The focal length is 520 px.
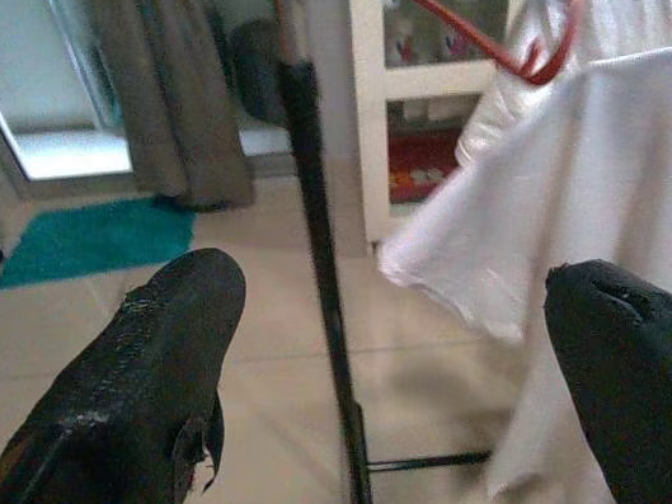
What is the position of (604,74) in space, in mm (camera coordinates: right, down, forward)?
(161, -107, 300)

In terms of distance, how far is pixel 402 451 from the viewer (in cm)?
90.2

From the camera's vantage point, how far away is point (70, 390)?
6.4cm

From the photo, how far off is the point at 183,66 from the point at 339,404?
90.7 cm

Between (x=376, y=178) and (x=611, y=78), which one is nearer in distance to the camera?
(x=611, y=78)

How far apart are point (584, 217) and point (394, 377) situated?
2.354 ft

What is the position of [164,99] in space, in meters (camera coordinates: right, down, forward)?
(-0.412, -0.368, 1.241)

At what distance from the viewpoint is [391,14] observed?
41.49 inches

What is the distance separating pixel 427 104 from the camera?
107.2cm

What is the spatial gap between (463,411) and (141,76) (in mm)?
998

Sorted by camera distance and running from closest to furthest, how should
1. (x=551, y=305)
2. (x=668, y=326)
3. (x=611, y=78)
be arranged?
(x=668, y=326)
(x=551, y=305)
(x=611, y=78)

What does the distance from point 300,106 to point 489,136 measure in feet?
0.814

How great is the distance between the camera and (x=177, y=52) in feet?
3.785

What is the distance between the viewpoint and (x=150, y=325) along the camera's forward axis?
70mm

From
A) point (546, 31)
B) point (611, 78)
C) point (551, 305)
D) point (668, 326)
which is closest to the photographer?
point (668, 326)

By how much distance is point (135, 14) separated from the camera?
110.8cm

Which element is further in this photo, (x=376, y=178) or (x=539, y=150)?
(x=376, y=178)

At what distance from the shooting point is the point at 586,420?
0.282 feet

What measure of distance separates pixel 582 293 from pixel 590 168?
0.917ft

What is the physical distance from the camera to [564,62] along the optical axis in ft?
1.391

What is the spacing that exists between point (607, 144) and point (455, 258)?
0.469 feet

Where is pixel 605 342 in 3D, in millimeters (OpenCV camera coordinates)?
(42, 14, 79)
